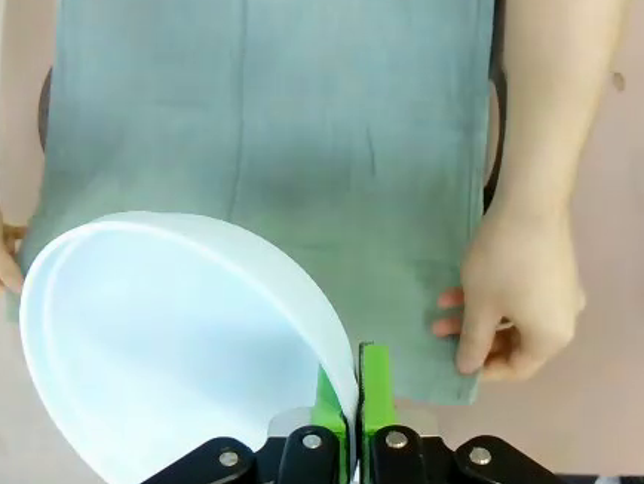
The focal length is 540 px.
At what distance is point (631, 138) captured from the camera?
35.9cm

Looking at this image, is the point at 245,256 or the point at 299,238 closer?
the point at 245,256

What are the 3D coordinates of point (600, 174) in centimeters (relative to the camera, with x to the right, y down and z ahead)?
(21.2, -5.1, 37.3)

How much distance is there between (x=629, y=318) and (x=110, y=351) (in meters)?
0.387

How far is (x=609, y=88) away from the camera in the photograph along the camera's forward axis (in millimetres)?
357

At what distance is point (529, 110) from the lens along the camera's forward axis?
274mm

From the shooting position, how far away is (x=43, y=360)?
16.8 cm

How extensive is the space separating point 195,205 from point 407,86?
0.215m

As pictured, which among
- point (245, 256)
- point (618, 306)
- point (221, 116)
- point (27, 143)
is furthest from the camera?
point (27, 143)

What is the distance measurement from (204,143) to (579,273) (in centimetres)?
33.9

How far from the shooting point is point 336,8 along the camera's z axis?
1.336 feet

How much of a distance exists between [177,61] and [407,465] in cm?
44.7

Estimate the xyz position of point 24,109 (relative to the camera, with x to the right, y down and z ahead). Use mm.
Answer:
(-342, -151, 545)

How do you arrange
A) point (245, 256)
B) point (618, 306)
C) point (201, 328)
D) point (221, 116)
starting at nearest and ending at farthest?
point (245, 256) < point (201, 328) < point (618, 306) < point (221, 116)

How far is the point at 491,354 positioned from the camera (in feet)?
1.198

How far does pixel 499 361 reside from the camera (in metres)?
0.362

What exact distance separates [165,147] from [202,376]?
1.165ft

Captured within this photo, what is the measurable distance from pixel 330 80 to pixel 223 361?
307 millimetres

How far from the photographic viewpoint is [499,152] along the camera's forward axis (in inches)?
15.64

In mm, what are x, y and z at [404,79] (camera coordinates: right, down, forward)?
(64, -126, 405)

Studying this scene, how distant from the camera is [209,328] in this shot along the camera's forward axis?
0.542 feet

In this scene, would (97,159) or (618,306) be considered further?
(97,159)

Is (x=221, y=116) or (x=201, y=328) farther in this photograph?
(x=221, y=116)
